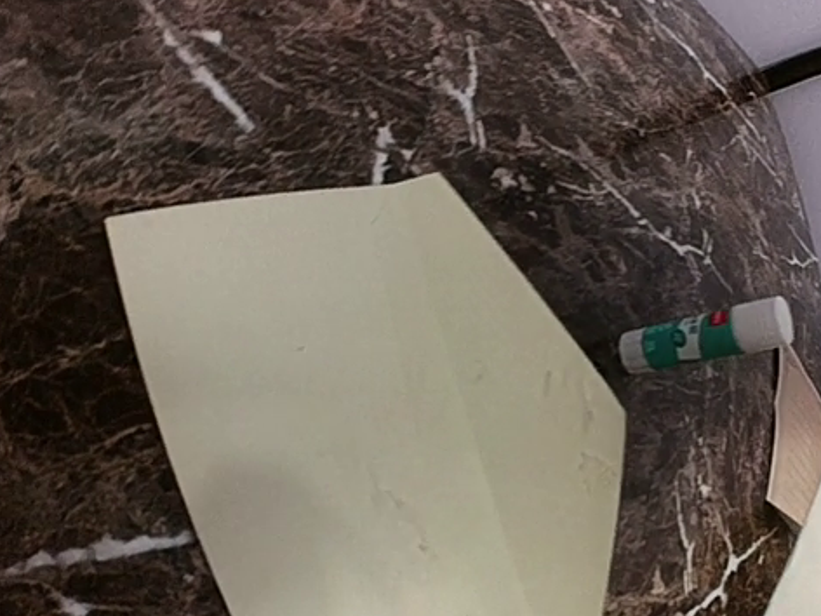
Operator: Could you tell me whether the glue stick at (705, 336) would fit into a gap 0.046 meters wide?
Robot: yes
